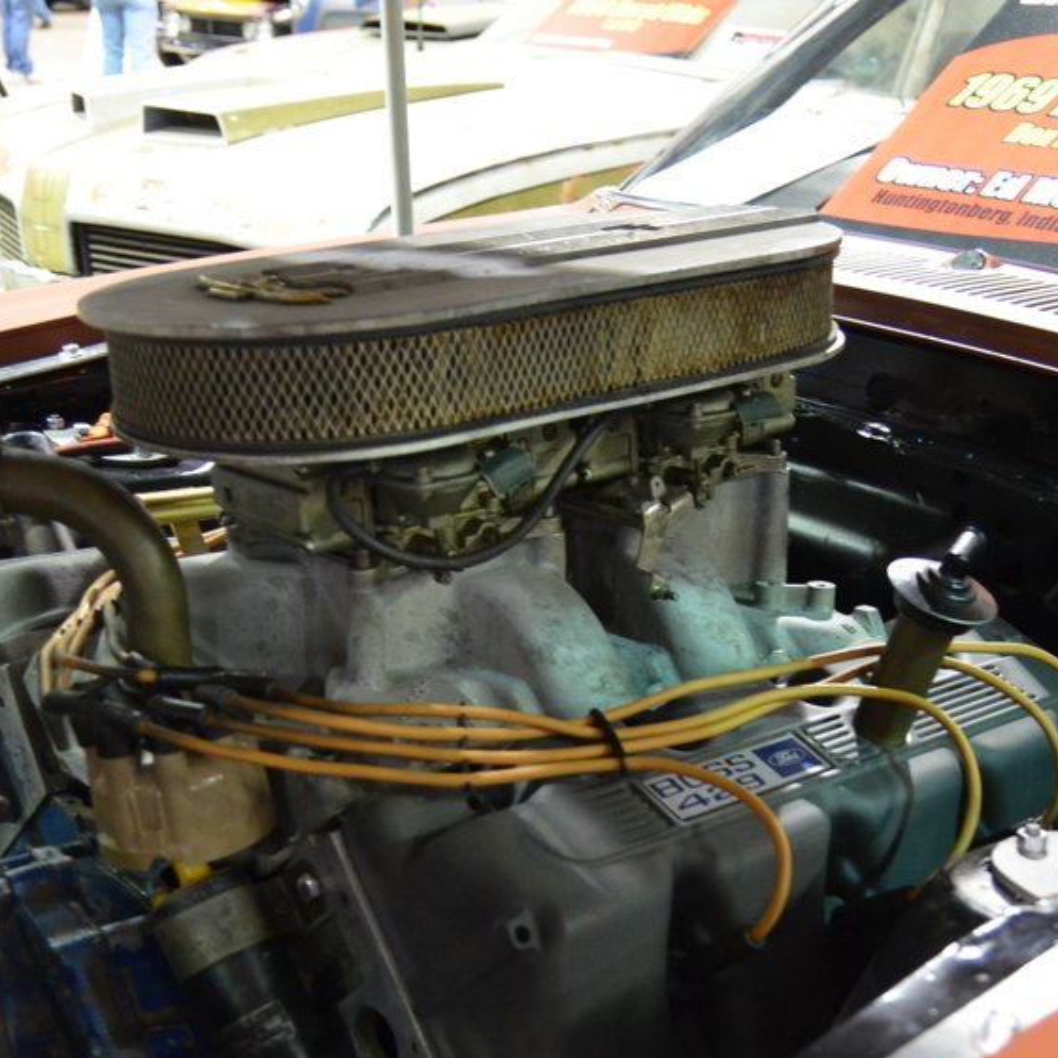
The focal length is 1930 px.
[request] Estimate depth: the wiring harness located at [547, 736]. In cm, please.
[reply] 109.0 centimeters
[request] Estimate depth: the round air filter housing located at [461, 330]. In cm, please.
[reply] 101.8 centimeters
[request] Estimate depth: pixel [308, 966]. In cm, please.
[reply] 111.4 centimeters
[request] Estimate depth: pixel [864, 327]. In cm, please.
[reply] 149.8 centimeters
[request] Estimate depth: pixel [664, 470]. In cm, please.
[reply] 122.4 centimeters
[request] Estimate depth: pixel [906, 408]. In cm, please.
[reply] 152.1 centimeters
